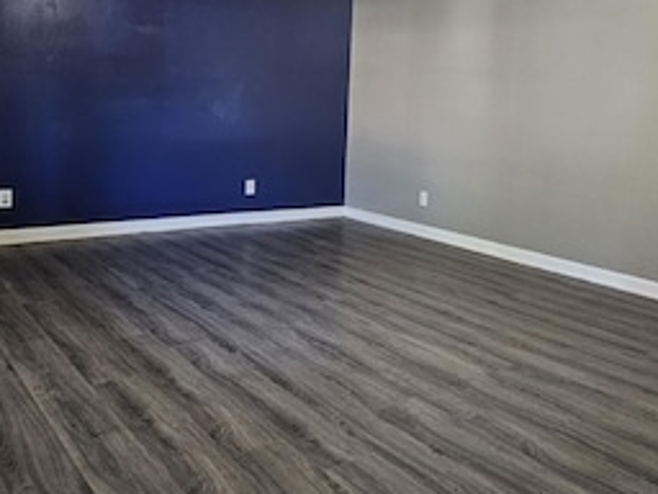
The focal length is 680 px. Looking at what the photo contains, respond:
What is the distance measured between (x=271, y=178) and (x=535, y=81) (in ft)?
8.46

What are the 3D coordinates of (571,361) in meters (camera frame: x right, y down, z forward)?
(1.14, 0.50, 3.25)

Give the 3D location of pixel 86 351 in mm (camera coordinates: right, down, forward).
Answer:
(-1067, 427, 3178)

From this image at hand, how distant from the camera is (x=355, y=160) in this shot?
21.6ft

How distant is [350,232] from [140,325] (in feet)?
9.03

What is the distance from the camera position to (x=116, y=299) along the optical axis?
393 centimetres

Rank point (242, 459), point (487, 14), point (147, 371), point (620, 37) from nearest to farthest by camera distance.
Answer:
point (242, 459) → point (147, 371) → point (620, 37) → point (487, 14)

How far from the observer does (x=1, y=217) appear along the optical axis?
5.00 metres

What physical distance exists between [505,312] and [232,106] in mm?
3131

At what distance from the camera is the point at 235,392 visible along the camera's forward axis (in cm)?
283

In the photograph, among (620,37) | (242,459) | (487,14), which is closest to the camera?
(242,459)

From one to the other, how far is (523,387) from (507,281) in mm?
1724

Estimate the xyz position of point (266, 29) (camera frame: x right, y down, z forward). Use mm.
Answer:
(-556, -1973, 5880)

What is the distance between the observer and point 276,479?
225 centimetres

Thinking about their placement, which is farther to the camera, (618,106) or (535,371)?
(618,106)

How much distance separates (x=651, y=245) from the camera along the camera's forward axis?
427cm

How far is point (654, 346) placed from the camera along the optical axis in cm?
347

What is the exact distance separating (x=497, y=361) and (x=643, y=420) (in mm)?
696

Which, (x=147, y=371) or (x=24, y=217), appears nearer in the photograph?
(x=147, y=371)

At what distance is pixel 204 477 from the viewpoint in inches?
88.6

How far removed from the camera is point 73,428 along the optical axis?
2.51 metres

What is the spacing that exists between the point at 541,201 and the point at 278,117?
8.28ft

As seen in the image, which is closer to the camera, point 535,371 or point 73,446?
point 73,446
